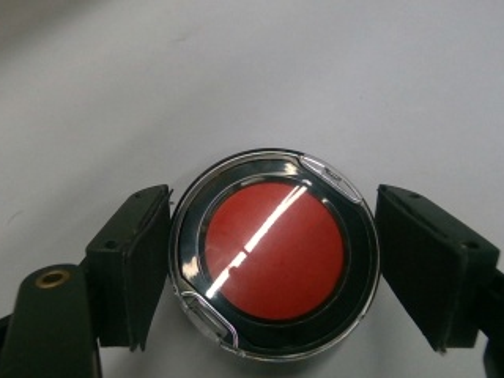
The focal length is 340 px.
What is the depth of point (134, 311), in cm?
6.8
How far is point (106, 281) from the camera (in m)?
0.065
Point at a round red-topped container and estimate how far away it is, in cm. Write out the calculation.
Pixel: (276, 254)
Endpoints: (170, 255), (377, 255)
Size in the image = 377 − 170 = 207 px
Physical size ≈ 5.1 cm
Depth = focal length × physical size / size in the image = 340 × 5.1 / 207 = 8.4 cm
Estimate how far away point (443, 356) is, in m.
0.101
